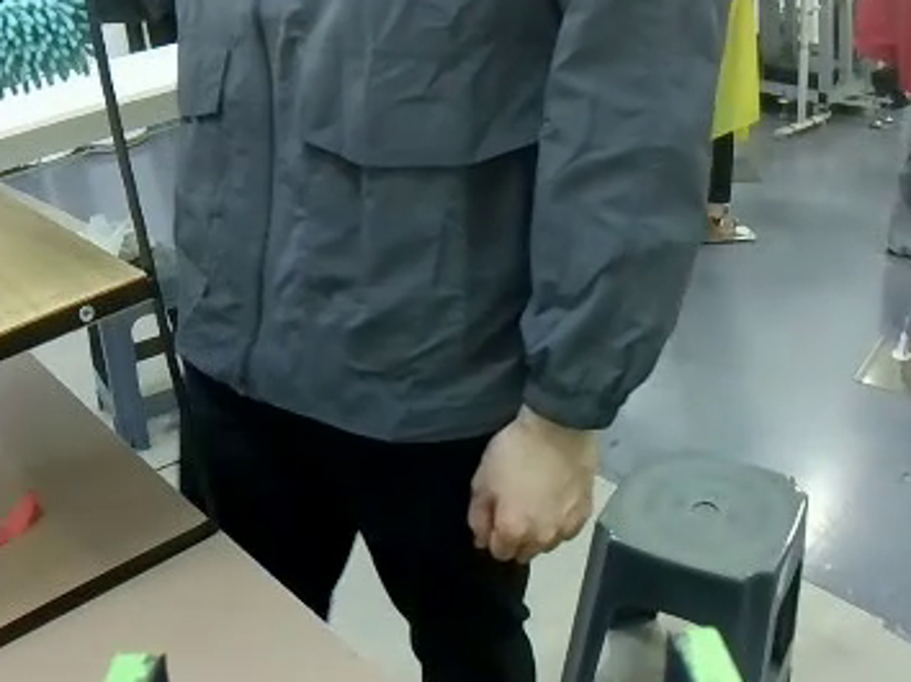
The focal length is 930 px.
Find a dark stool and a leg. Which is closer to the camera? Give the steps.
Dark stool: at (701, 539), depth ≈ 113.1 cm
Leg: at (461, 598), depth ≈ 80.7 cm
Compare the depths: 80.7 < 113.1
Closer: leg
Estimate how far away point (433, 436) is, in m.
0.656
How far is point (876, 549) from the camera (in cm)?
157.2
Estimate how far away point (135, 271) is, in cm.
44.8
